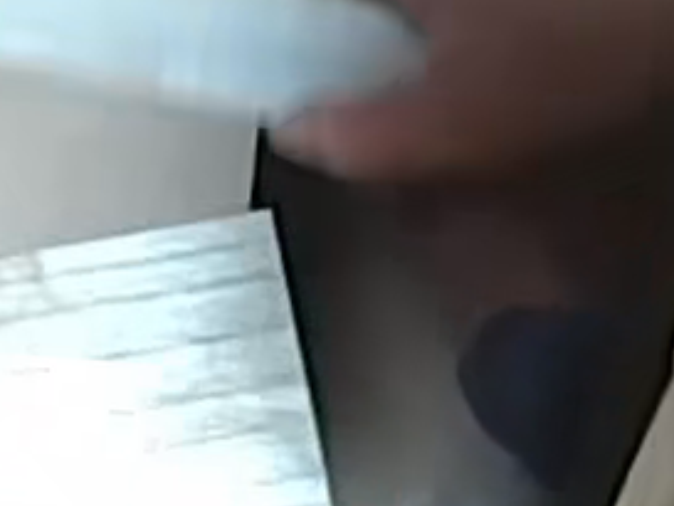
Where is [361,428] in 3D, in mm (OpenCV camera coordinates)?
(18, 130, 1402)

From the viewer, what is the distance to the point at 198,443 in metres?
0.515

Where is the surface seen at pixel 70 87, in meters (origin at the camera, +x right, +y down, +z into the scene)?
(-0.077, -0.048, 0.544)

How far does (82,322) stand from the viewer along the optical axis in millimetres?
530

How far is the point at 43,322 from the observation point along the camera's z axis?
53.1 cm

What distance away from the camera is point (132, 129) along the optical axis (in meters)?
0.542

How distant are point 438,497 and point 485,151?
91.7 cm

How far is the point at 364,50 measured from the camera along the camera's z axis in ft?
1.826

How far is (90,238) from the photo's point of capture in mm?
540

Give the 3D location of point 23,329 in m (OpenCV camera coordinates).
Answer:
(-0.088, 0.022, 0.530)

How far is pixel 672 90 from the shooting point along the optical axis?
0.502 meters

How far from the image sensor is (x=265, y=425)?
0.517 meters

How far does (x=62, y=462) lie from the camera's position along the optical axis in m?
0.515
